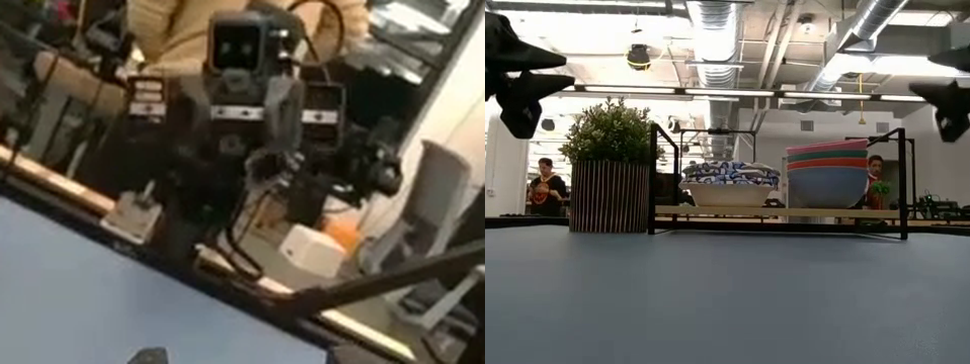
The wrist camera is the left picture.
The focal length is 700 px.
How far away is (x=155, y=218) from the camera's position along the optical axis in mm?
812

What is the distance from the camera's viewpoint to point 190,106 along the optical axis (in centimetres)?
61.5

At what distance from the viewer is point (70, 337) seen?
0.528 m

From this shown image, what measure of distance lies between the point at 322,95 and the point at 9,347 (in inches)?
14.05

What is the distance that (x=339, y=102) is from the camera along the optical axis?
0.657 meters

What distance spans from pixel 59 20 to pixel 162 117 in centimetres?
383.8

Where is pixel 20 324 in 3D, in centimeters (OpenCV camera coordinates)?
(-16.8, 10.7, 50.7)

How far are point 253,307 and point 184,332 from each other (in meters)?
0.155

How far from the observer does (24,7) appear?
164.61 inches

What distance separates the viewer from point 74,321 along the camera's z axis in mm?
554

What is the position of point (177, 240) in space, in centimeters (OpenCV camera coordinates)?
(-7.4, 6.6, 77.5)

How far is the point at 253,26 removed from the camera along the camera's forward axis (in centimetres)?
62.0

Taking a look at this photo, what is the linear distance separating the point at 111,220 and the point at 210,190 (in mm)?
125

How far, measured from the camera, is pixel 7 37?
4.193 meters

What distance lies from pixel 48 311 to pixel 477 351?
514 millimetres

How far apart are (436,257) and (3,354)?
20.01 inches

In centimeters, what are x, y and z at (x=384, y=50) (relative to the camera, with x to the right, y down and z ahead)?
(99.4, -91.9, 520.3)

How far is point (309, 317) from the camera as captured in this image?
32.19 inches
